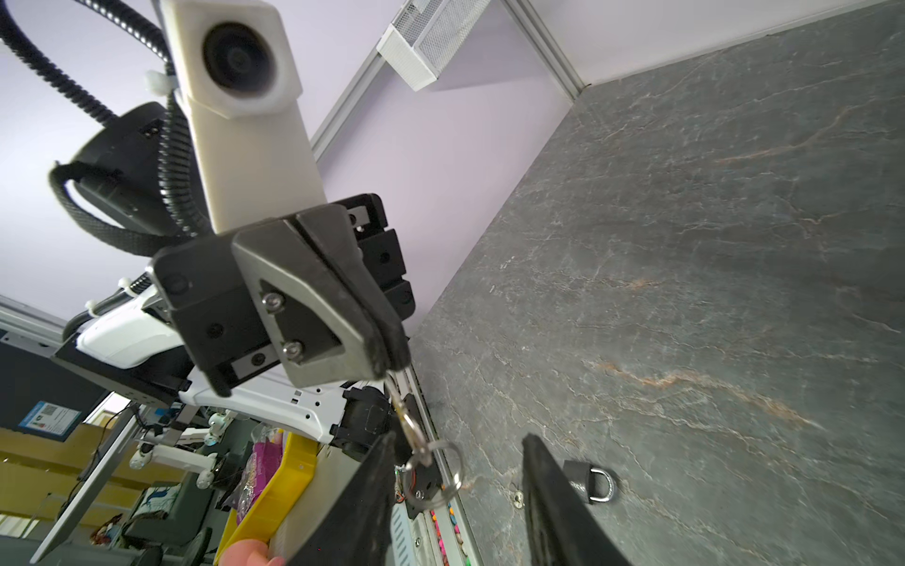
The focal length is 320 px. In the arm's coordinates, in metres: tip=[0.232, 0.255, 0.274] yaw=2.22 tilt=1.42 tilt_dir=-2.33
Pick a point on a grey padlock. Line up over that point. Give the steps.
Grey padlock: at (576, 470)
Spot straight below the gripper: below the image
Error right in the image ≈ -0.094 m
Error up in the image ≈ 0.085 m
Image right, in the arm's axes = (cos(yaw), sin(yaw)) = (cos(2.22), sin(2.22)) = (-0.605, 0.797)
Image up, in the arm's axes = (-sin(yaw), cos(yaw)) = (-0.797, -0.605)
Move = error right × image right + error up × image up = -0.094 × (-0.605, 0.797) + 0.085 × (-0.797, -0.605) = (-0.011, -0.126) m
Target = tip + move = (0.232, 0.255) + (-0.011, -0.126) = (0.221, 0.129) m
Length of the move = √((-0.011)² + (-0.126)²) = 0.126 m
Lined up to begin with (within 0.02 m)? 0.126 ≥ 0.02, so no
